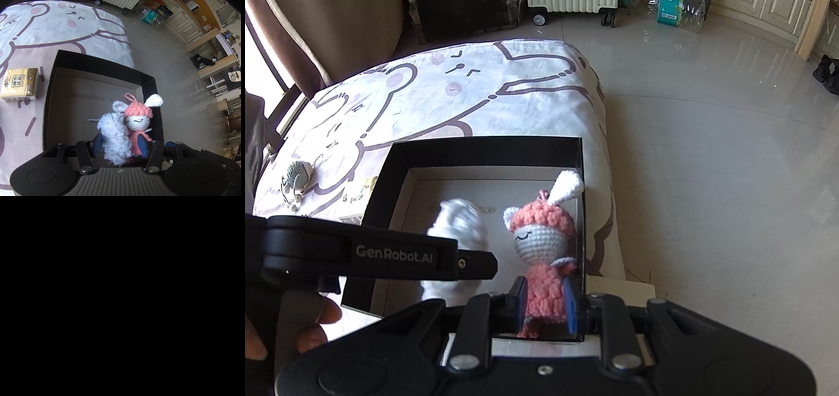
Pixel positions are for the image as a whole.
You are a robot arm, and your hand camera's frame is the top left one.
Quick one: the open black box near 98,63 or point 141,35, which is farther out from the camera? Point 141,35, it's more distant.
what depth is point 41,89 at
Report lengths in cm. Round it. It's 17cm away.
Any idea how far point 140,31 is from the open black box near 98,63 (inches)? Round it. Around 34in, point to point.
